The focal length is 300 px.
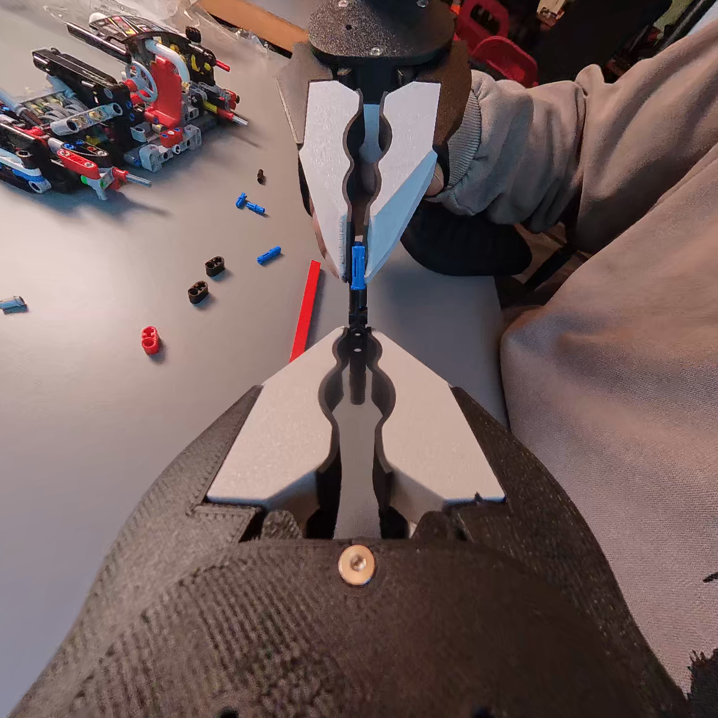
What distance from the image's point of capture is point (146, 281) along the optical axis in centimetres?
20.0

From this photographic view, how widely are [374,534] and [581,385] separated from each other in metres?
0.170

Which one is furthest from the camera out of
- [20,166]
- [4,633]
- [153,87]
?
[153,87]

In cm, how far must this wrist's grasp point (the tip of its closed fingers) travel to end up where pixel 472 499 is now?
10.2

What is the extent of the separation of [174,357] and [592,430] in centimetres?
26.4

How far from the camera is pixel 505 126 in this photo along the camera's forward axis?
260mm

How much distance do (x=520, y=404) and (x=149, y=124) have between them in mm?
385

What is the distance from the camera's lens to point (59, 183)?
20.5 cm

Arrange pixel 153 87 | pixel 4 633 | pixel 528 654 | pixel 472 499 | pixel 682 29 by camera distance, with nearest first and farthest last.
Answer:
pixel 528 654 → pixel 472 499 → pixel 4 633 → pixel 153 87 → pixel 682 29

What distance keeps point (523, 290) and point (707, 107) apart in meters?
0.206

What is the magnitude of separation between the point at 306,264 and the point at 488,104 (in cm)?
20.3

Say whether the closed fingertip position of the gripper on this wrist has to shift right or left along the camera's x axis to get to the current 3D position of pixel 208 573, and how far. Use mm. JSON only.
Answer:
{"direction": "left", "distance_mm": 25}

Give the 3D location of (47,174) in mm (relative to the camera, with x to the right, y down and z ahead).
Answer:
(-208, -123, 201)

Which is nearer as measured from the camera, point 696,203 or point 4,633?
point 4,633

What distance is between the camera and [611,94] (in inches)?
10.60

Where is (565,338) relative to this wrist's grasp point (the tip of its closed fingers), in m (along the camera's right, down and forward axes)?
(0.157, -0.001, 0.076)

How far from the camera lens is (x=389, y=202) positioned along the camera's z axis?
0.125 metres

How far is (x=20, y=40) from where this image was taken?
0.944 ft

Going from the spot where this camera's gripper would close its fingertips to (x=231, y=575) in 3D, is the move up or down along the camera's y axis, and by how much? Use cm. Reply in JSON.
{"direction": "down", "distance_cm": 4.9}

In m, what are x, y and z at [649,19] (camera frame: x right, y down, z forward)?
(0.682, -0.798, 0.707)

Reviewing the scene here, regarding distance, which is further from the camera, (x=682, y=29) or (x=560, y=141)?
(x=682, y=29)

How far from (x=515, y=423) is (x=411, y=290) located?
14.3 centimetres

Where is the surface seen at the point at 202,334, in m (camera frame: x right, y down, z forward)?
(-0.101, -0.016, 0.194)

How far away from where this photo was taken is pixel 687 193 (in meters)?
0.198

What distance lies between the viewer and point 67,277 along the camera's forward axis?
0.604 ft

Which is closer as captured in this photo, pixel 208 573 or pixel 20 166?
pixel 208 573

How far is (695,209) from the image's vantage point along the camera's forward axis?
0.626ft
